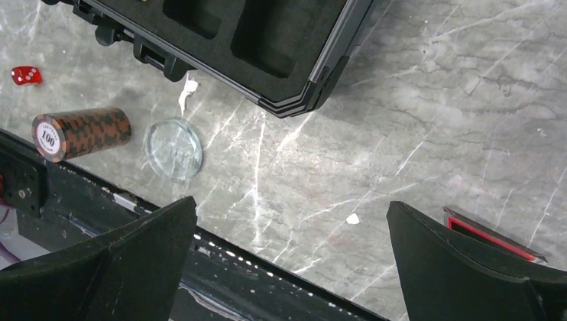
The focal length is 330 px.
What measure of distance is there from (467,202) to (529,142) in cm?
5.4

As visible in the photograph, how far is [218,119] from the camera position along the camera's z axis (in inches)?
11.29

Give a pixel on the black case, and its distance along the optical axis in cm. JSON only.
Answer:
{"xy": [225, 27], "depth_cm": 19.3}

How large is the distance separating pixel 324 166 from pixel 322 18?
0.117 m

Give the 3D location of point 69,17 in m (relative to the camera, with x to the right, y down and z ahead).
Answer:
(-0.203, -0.136, 0.327)

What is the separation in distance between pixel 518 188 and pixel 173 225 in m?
0.210

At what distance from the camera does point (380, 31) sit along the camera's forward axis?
21.8cm

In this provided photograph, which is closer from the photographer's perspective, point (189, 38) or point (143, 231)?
point (143, 231)

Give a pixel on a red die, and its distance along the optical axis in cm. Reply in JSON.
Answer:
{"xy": [25, 75], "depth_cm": 35.2}

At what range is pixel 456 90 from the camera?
20.7 centimetres

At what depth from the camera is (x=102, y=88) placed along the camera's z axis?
333mm

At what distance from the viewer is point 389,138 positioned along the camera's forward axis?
232 millimetres

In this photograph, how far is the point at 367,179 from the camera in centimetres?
24.6

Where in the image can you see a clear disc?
(173, 148)

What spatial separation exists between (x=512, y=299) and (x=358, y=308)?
0.800ft

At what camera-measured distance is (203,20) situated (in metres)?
0.220

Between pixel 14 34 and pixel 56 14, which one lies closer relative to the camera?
pixel 56 14

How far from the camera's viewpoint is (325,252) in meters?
0.276

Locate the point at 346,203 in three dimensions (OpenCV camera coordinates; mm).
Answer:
(50, 34, 257)

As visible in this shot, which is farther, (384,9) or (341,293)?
(341,293)

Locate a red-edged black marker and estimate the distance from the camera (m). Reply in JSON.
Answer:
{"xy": [493, 234], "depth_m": 0.216}

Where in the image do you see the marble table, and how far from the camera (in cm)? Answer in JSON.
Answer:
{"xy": [470, 96], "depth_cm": 20.5}
